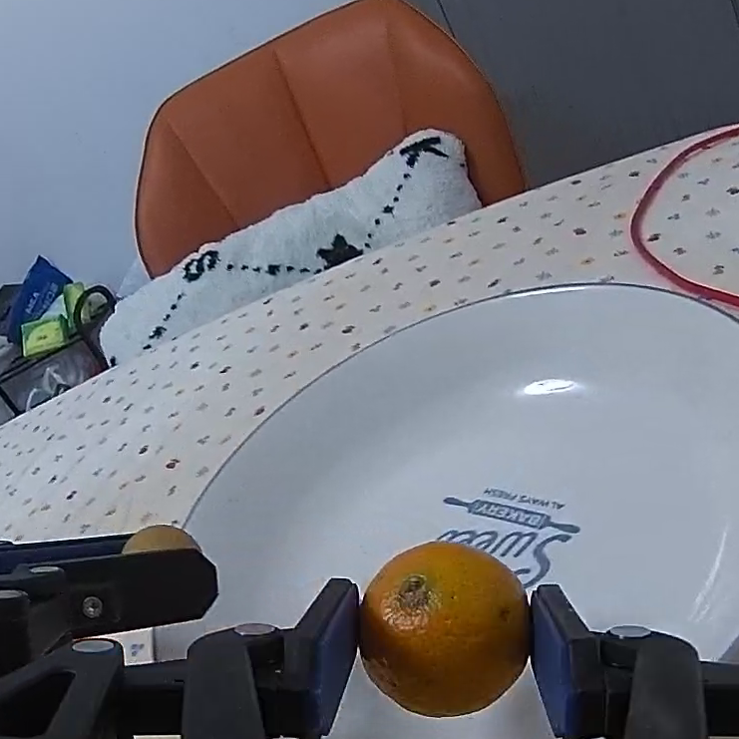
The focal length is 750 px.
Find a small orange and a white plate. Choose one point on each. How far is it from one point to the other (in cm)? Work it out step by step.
Small orange: at (446, 632), depth ~ 12.3 cm
White plate: at (612, 439), depth ~ 24.3 cm
Gap across the image ~ 6.2 cm
Depth gap = 24.3 - 12.3 = 12.0 cm
Total distance = sqrt(gap across the image**2 + depth gap**2) = sqrt(6.2**2 + 12.0**2) = 13.5 cm
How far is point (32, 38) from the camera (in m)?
1.556
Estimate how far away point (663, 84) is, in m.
1.662
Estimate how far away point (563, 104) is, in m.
1.702
